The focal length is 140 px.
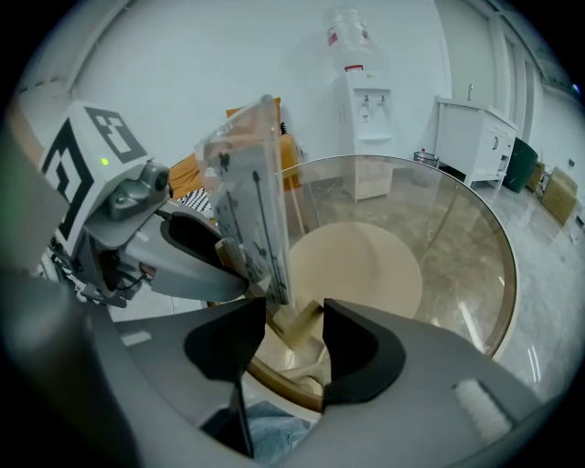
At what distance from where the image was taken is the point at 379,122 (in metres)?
0.597

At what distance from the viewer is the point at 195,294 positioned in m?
0.081

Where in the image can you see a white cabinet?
(474,137)

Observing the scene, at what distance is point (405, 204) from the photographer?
0.361 metres

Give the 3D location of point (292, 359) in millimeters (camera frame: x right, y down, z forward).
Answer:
(-3, 456, 387)

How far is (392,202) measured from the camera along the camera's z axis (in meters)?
0.398

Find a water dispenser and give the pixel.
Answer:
(366,100)

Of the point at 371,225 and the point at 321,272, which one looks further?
the point at 371,225

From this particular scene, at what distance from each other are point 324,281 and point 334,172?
0.379 metres

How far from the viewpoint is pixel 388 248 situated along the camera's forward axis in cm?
39.7

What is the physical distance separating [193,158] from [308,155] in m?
0.883

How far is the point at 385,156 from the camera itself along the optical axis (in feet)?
1.209

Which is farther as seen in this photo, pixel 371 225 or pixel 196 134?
pixel 196 134

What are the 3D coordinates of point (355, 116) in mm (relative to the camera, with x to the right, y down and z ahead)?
(337, -636, 591)

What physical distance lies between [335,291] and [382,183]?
14.96 inches

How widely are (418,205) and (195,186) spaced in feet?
3.992

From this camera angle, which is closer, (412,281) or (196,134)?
(412,281)

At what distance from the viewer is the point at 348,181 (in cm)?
46.8

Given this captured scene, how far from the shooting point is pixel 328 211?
535mm
